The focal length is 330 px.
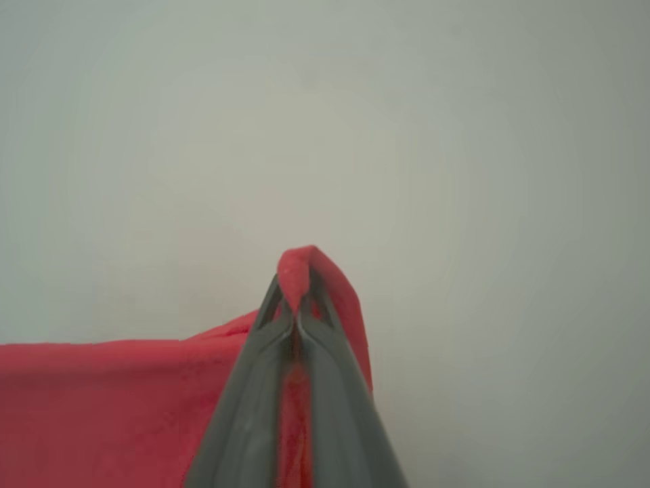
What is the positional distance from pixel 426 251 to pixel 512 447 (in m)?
0.231

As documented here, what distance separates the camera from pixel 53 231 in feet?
1.570

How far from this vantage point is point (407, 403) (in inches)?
14.15

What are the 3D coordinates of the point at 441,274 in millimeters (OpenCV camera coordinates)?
(117, 30, 332)

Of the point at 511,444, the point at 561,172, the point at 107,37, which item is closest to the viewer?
the point at 561,172

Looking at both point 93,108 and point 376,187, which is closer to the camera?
point 376,187

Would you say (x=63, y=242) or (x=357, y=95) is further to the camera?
(x=63, y=242)

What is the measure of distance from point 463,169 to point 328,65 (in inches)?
7.49

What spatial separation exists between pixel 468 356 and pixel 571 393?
0.101 meters

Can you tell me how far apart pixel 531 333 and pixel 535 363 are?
0.033 metres

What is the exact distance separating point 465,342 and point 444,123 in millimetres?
226

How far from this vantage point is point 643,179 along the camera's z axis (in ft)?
0.945

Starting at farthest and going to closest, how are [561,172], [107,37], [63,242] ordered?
[63,242] → [107,37] → [561,172]

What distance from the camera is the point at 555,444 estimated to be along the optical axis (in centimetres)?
32.5

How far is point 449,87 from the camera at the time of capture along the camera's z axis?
1.166 ft

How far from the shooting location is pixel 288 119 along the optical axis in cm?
39.8

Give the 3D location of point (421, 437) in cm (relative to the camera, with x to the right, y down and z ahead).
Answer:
(11.1, 22.0, 36.1)

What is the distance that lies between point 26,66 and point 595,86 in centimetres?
70.0

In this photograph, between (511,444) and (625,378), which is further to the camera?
(511,444)

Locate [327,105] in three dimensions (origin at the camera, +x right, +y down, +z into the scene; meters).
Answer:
(0.003, -0.157, 0.388)

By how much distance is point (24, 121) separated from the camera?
0.466 meters

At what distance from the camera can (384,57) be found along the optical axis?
0.369 m

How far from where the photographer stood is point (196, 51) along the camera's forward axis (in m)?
0.417
